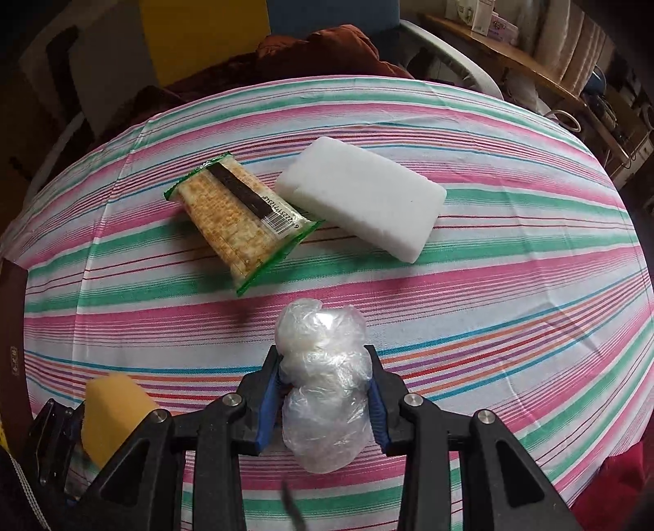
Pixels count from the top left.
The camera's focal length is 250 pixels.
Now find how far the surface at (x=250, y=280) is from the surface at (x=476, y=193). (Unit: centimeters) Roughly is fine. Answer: 17 centimeters
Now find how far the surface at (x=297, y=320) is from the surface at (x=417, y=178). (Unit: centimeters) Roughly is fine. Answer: 12 centimeters
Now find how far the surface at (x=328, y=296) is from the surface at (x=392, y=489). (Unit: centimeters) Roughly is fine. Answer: 12 centimeters
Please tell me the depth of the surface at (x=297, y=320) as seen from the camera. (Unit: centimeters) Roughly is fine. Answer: 10 centimeters
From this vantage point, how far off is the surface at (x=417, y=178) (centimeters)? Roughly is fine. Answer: 14 centimeters
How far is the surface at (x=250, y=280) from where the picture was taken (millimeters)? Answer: 127 millimeters
